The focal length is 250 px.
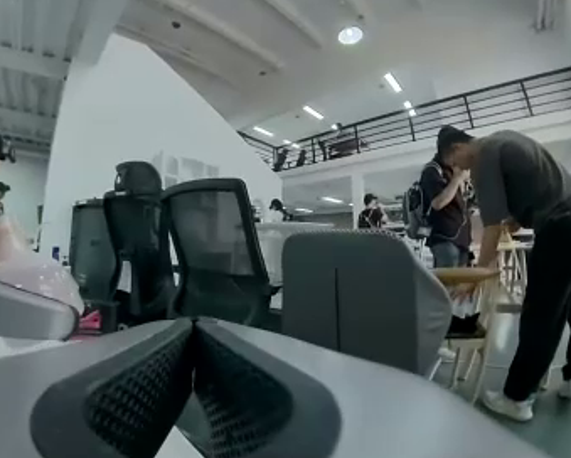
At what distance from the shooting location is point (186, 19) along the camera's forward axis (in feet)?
13.290

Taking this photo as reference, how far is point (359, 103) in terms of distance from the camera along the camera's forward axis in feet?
20.125

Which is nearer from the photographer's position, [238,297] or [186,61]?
[238,297]

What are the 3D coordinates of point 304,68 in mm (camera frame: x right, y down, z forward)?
(710, -4128, 6050)

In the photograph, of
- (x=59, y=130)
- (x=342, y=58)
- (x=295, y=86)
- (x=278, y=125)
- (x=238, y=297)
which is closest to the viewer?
(x=238, y=297)

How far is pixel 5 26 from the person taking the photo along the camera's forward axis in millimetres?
856

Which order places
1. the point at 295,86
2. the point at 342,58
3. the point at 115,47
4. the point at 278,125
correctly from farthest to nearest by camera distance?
the point at 278,125, the point at 295,86, the point at 342,58, the point at 115,47

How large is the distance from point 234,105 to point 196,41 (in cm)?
240.4

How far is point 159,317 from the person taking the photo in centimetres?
115.6

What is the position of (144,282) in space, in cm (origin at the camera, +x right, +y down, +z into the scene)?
(-67.7, 28.6, 112.1)

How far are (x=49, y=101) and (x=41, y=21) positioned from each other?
1621 millimetres

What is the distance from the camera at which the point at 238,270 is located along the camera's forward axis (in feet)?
2.858

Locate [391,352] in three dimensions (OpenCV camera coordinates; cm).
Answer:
(24.0, 26.7, 55.7)

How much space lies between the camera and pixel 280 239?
1410mm

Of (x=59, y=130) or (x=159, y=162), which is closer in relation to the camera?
(x=59, y=130)

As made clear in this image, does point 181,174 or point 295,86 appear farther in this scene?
point 295,86

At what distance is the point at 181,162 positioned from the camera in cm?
306.5

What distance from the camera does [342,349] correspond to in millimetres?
629

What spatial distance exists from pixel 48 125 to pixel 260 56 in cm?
534.5

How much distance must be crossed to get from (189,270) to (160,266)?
0.677ft

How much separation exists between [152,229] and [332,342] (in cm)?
93.2

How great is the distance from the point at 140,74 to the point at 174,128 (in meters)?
0.866

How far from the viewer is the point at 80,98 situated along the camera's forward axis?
1.566 m
